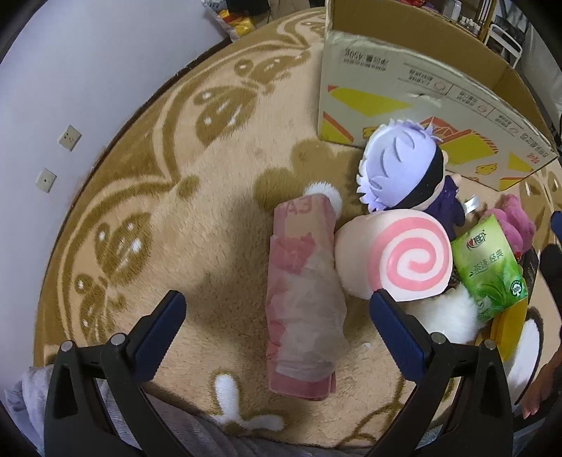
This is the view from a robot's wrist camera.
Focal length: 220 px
Estimate the true distance between the point at (411, 201) and the point at (435, 321). (Unit: meters) Digits only.
=> 0.082
If I'm looking through this camera, how far away is the point at (435, 321), in meters? Digits only.
=> 0.099
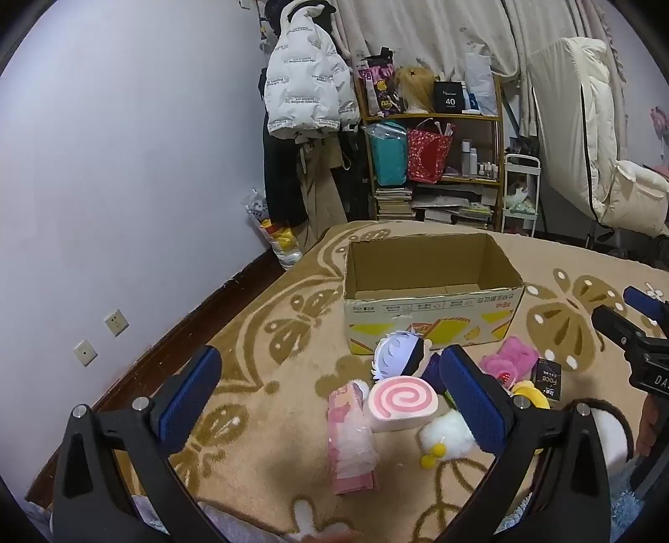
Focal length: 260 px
Estimate the true distance between the point at (267, 208) and the point at (276, 155). (Unit: meters) Digits only.
=> 0.274
If I'm looking through this camera, how far away is the point at (134, 243), in meters? Digits only.
=> 0.823
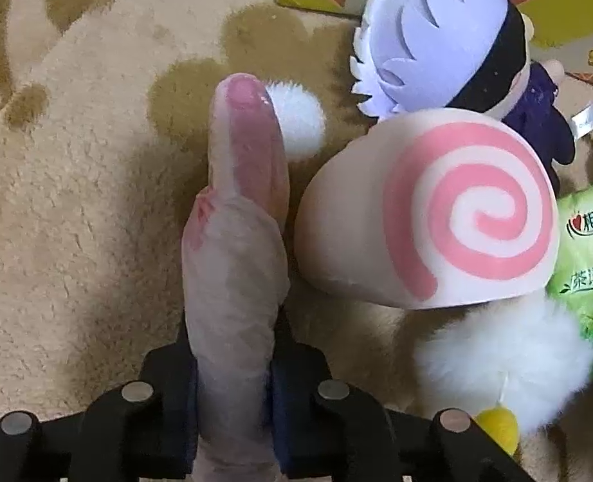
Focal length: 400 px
Estimate the true distance between the point at (527, 68) and the point at (305, 415). (Unit: meters) Digits only.
=> 0.139
If I'm looking through this camera, how far away is the point at (66, 257), in meters? Digits only.
=> 0.131
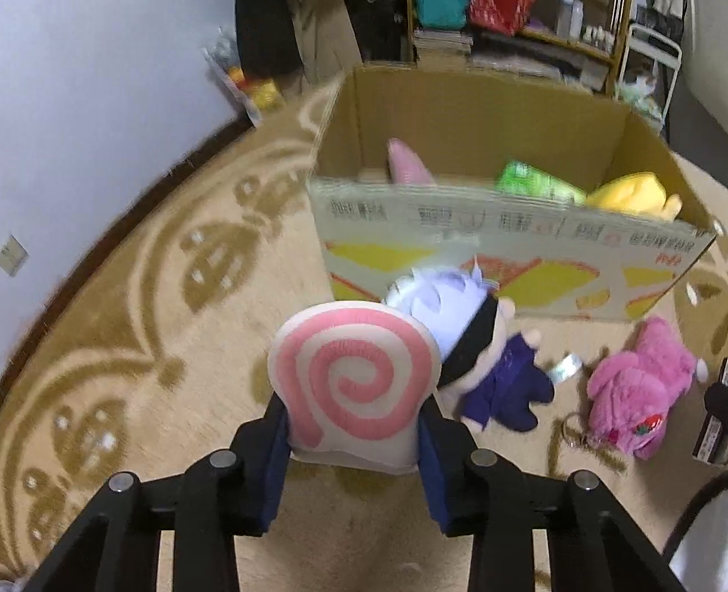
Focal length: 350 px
Estimate the true distance between the point at (247, 308) and the point at (580, 251). (Unit: meters) Digits only.
=> 0.220
If I'm looking through this camera, how far away is the point at (580, 251), in meters? Digits only.
=> 0.161
